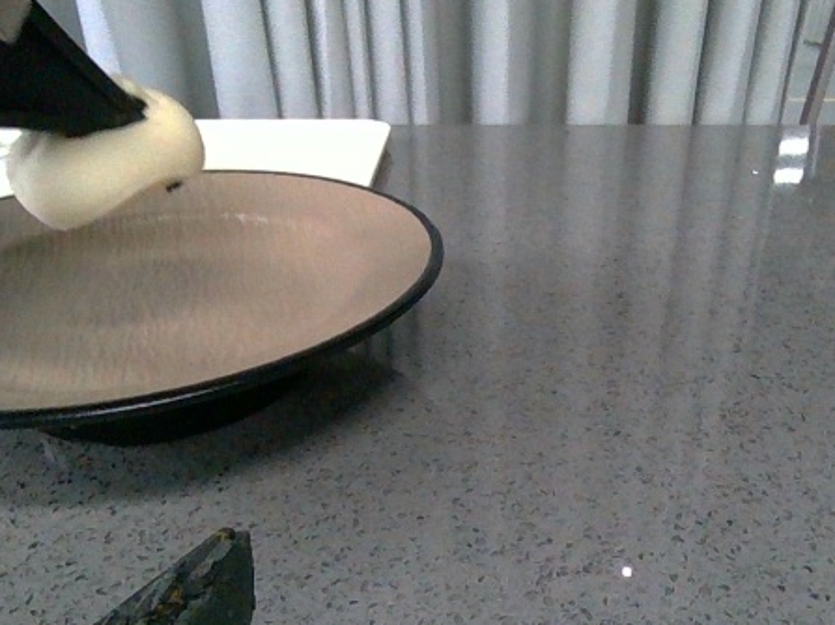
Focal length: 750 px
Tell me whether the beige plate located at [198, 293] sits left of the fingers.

Yes.

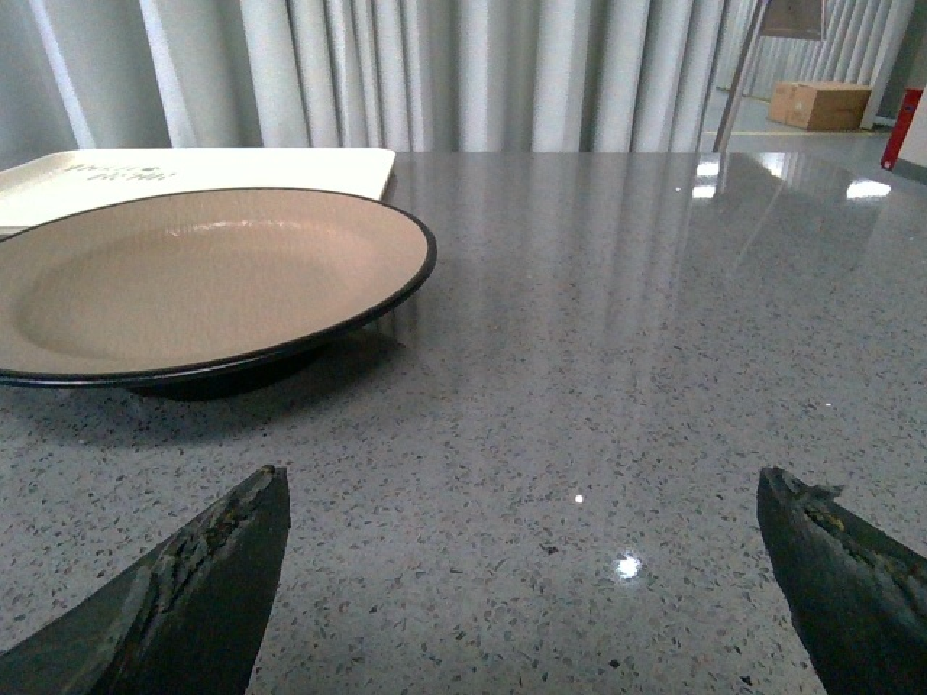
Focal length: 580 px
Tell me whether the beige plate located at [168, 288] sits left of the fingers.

Yes.

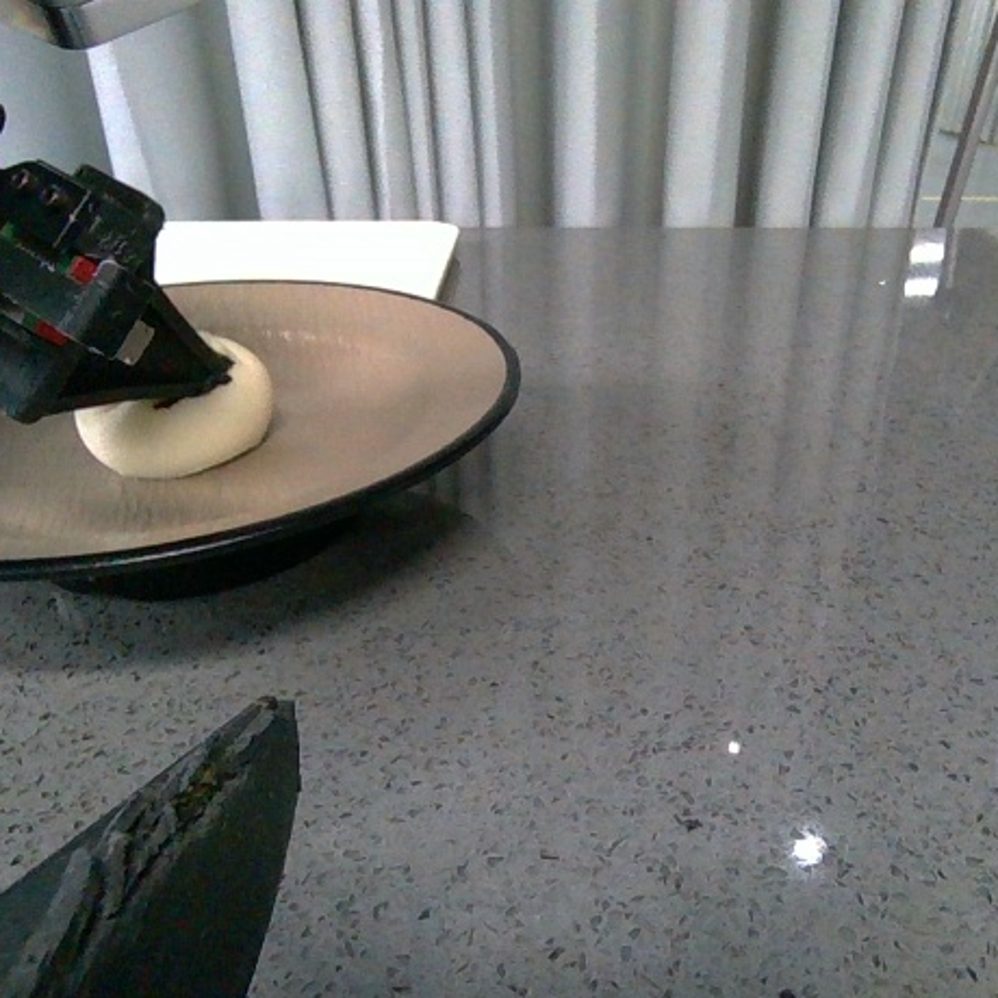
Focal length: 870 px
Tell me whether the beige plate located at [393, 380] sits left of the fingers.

Yes.

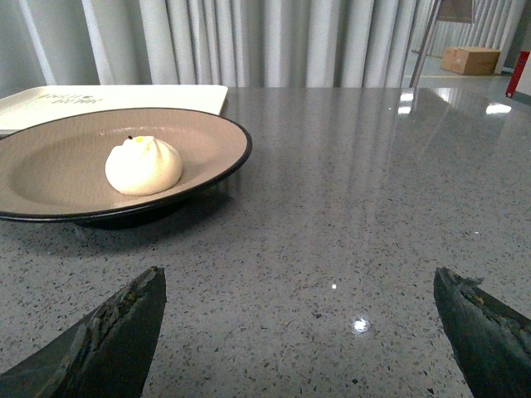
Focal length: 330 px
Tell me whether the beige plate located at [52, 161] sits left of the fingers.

Yes.

